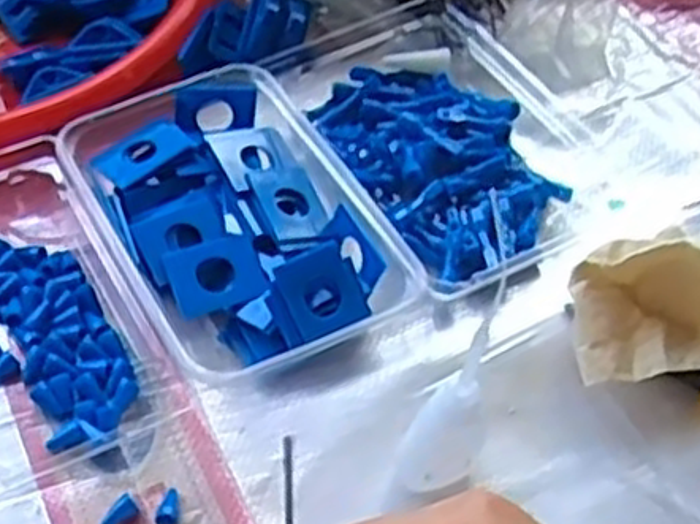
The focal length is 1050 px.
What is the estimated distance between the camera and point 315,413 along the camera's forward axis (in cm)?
45.0

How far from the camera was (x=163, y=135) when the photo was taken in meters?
0.50

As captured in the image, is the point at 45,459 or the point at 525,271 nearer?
the point at 45,459

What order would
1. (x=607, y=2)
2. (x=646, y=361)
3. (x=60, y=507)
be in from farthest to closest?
(x=607, y=2) > (x=646, y=361) > (x=60, y=507)

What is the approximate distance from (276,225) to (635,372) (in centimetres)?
16.6

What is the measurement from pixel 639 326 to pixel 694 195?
110mm

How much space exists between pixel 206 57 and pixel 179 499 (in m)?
0.25

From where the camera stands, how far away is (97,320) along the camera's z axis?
0.46 metres

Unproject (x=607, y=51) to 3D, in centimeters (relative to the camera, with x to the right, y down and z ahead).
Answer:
(14.1, -11.6, 60.9)

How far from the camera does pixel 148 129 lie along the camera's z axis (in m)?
0.51

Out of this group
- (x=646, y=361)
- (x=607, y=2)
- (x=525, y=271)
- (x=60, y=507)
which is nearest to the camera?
(x=60, y=507)

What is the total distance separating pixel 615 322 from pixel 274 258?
148 millimetres

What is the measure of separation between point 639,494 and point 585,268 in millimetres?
95

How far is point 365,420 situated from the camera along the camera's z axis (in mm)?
443

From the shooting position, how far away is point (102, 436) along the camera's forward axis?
41.6 cm

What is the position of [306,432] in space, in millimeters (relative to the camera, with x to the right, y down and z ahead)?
(-19, 73, 443)

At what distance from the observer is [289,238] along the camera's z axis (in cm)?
47.9

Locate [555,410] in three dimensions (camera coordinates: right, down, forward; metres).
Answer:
(0.086, 0.063, 0.454)

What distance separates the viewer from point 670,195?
20.89 inches

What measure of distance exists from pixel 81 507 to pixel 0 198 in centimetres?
17.7

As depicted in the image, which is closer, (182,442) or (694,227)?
(182,442)

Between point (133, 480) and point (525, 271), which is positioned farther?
point (525, 271)

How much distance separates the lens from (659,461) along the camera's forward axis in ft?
1.45
